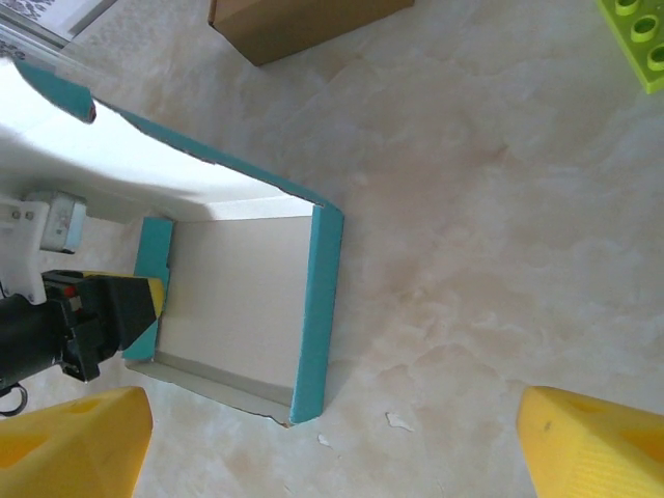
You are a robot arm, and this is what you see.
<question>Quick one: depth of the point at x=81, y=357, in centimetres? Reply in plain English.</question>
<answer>Close to 27.4cm.</answer>
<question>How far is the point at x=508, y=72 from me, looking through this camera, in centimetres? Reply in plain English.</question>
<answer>The point at x=508, y=72 sits about 21.7cm away.</answer>
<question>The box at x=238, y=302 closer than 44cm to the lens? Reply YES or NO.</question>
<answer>YES</answer>
